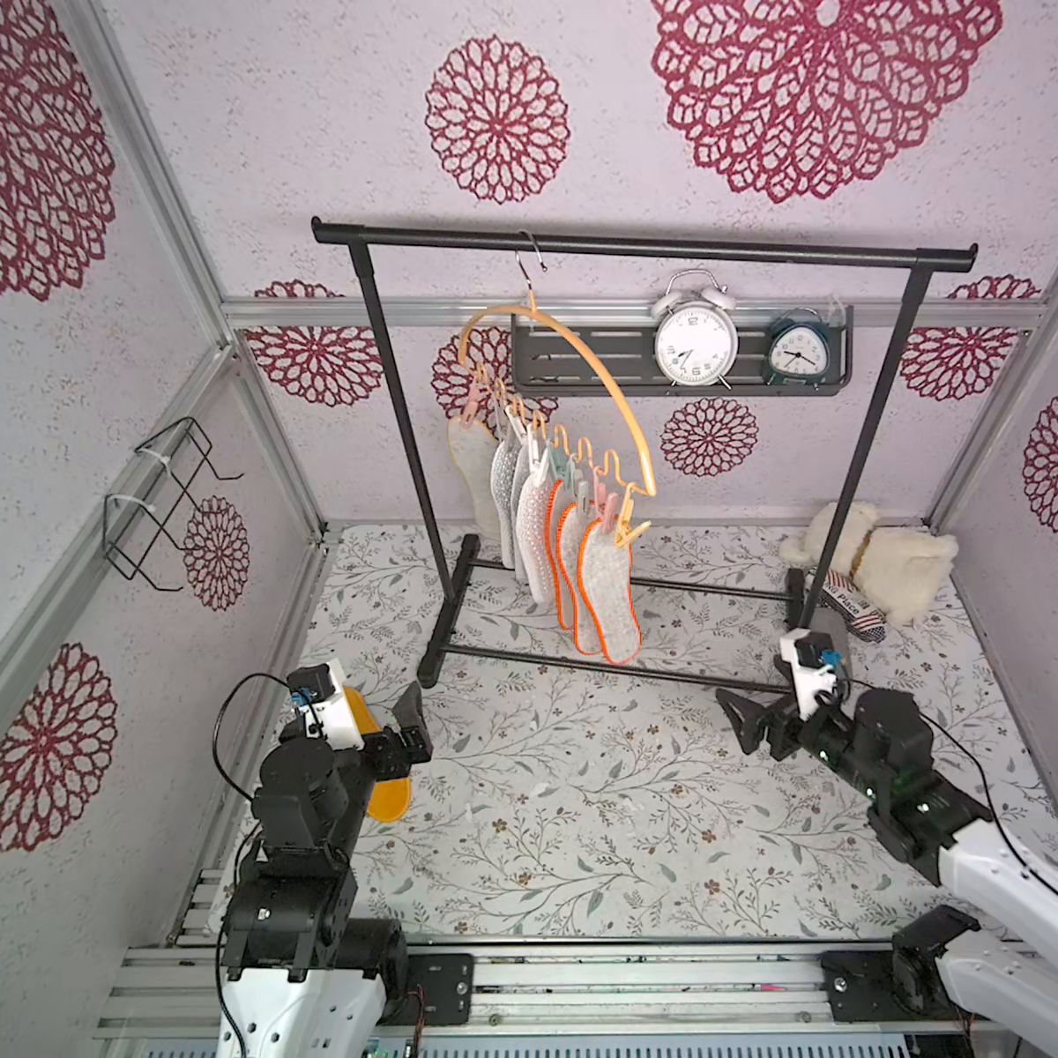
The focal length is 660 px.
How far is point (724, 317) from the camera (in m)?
0.891
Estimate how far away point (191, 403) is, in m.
0.872
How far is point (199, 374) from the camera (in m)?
0.915
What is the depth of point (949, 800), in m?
0.607
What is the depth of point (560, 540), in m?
0.772
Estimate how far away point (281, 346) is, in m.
0.996
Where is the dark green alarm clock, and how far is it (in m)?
(799, 351), 0.917 m
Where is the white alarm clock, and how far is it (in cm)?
(694, 344), 88.7 cm
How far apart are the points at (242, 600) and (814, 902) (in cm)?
94.0
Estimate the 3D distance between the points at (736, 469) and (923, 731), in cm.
70.3
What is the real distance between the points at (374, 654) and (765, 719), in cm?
64.2
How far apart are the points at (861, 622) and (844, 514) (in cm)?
29.6
